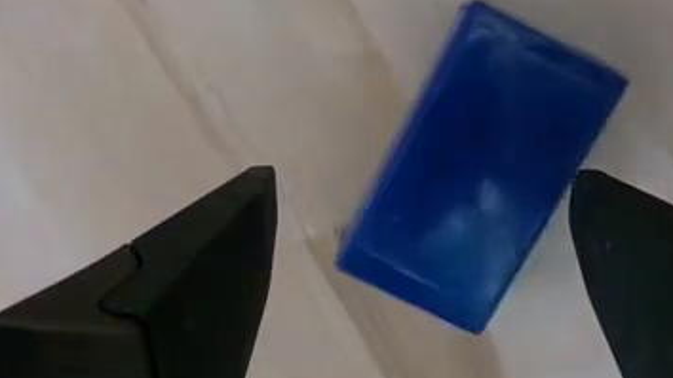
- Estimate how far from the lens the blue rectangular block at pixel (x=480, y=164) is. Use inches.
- About 4.9 inches
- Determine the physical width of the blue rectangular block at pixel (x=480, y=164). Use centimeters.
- About 3.5 centimeters
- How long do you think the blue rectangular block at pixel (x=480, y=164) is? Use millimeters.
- About 62 millimeters
